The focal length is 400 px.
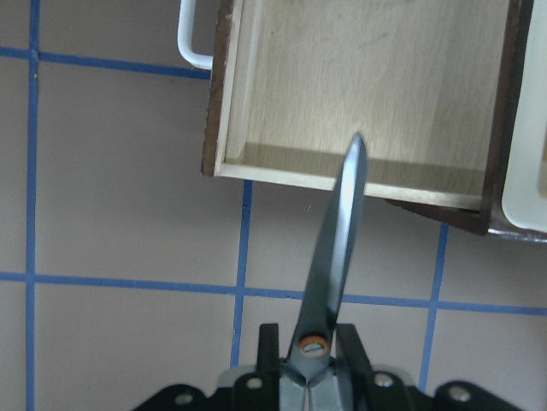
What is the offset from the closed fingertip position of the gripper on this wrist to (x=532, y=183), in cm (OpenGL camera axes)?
(14.5, 7.2, -8.2)

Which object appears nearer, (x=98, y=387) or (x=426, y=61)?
(x=426, y=61)

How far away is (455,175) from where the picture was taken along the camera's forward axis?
336mm

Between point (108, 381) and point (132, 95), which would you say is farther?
point (108, 381)

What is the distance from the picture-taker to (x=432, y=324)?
49.3 cm

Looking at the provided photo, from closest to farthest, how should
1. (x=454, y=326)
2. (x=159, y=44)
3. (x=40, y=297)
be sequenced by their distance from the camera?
(x=159, y=44) → (x=40, y=297) → (x=454, y=326)

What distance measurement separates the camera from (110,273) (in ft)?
1.51

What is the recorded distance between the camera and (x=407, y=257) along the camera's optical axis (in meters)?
0.48

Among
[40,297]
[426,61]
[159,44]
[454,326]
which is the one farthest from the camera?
[454,326]

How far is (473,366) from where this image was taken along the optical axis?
1.656 ft

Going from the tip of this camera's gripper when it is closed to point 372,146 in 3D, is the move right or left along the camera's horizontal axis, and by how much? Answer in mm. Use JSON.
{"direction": "right", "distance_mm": 69}

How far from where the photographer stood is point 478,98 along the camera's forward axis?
0.33 meters

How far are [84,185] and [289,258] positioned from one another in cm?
24.8

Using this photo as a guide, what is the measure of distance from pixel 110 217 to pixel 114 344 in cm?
15.3

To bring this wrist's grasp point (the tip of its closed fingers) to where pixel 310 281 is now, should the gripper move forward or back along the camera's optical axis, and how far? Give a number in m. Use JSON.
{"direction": "back", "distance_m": 0.022}

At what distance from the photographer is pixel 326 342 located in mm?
144

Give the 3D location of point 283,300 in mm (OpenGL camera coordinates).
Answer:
(7, -115, -476)

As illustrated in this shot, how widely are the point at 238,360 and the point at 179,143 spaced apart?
26.8 centimetres

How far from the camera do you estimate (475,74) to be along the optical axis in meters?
0.33

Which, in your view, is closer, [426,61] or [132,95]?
[426,61]

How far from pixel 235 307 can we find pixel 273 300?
47 millimetres

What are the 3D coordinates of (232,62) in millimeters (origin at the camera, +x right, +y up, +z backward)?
(-31, 100, -276)

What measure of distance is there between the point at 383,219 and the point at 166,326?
28.9cm

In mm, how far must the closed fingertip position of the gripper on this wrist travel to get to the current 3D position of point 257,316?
328

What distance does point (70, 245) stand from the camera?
452mm

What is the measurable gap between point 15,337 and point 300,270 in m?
0.34

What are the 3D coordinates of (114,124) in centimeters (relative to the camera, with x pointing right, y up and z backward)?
(-18.1, 8.9, -43.7)
